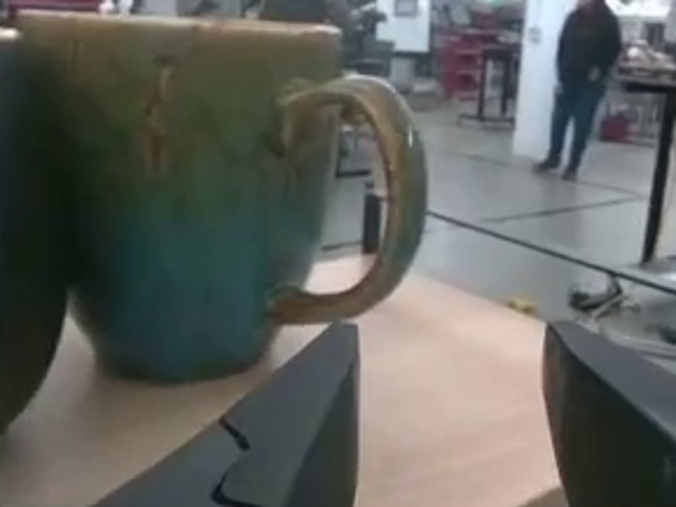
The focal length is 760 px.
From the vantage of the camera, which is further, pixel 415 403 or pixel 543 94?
pixel 543 94

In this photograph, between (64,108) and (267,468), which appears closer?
(267,468)

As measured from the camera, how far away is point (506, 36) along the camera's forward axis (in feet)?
17.58

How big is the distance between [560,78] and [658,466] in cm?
528.8

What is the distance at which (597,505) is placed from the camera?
3.40 inches

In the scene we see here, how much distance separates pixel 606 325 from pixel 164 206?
10.501ft

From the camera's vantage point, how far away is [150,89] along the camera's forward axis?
0.672 feet

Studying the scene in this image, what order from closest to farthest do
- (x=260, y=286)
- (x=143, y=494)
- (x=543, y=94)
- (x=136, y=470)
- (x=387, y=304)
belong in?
1. (x=143, y=494)
2. (x=136, y=470)
3. (x=260, y=286)
4. (x=387, y=304)
5. (x=543, y=94)

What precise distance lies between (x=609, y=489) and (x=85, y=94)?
0.17m

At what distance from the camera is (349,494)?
0.312 ft

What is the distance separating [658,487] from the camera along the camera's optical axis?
0.07 m

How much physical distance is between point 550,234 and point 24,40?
405.9cm

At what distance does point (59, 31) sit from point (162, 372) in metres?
0.11

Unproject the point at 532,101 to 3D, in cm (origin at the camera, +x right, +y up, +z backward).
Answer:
(135.7, 106.2, -519.3)

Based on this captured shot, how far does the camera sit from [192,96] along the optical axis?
0.677 ft

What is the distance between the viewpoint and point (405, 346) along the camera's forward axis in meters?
0.29

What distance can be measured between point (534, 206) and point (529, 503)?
4.47 metres

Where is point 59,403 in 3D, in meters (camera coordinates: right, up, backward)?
(-0.084, -0.045, -0.238)

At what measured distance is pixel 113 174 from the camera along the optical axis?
0.702ft

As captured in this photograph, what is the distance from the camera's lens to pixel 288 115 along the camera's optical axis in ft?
0.71

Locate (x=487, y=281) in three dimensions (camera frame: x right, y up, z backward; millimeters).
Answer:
(716, -131, -3597)

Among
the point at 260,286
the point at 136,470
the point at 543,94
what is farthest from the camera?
the point at 543,94

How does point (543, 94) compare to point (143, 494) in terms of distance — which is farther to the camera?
point (543, 94)
